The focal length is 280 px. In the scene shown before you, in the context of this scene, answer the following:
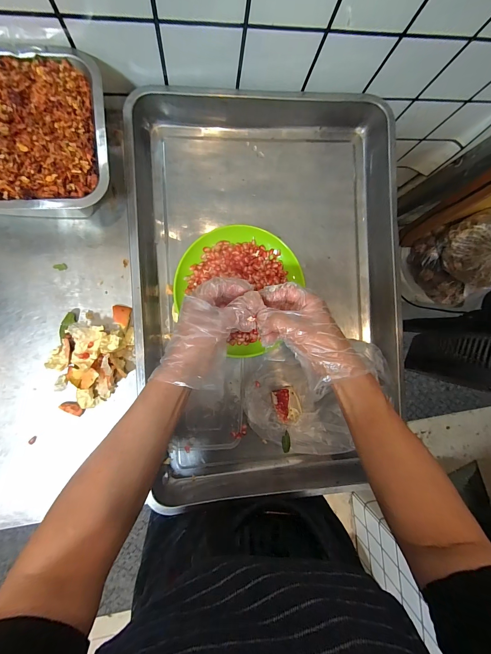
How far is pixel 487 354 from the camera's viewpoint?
49.5cm

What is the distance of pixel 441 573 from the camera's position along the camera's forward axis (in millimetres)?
248

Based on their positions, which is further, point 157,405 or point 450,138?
point 450,138

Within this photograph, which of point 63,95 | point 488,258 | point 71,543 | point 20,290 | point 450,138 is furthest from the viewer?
point 488,258

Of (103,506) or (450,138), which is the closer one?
(103,506)

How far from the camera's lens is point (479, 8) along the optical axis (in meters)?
0.333

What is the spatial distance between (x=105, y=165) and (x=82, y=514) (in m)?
0.355

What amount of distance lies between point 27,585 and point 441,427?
177.5 cm

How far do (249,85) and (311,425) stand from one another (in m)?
0.520

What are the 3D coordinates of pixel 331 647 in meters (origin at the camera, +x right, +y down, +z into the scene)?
(0.057, 0.214, 0.185)

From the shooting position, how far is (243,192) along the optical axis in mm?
440

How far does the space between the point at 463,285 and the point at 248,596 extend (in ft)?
3.231

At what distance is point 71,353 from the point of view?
398mm

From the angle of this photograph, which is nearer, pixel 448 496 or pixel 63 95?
pixel 448 496

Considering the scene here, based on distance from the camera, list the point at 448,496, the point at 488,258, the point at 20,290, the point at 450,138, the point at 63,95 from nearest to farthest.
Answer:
1. the point at 448,496
2. the point at 63,95
3. the point at 20,290
4. the point at 450,138
5. the point at 488,258

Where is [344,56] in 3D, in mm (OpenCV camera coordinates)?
(137, -373, 383)

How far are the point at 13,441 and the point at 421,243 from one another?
110.8 cm

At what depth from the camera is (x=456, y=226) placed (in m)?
0.791

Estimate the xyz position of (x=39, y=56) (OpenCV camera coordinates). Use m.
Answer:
(-0.234, -0.307, 0.315)

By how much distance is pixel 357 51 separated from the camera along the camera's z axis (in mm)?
380

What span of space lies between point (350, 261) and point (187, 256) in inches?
10.37

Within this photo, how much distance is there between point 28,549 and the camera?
221mm

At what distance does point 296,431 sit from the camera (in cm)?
44.5
